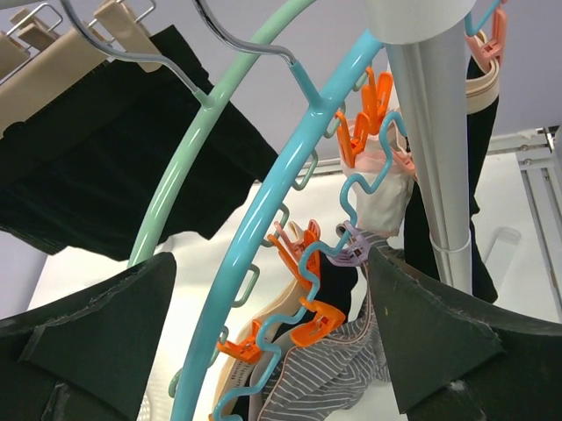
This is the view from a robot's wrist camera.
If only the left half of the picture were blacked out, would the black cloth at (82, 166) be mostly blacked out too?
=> yes
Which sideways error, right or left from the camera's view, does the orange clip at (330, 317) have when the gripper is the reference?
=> right
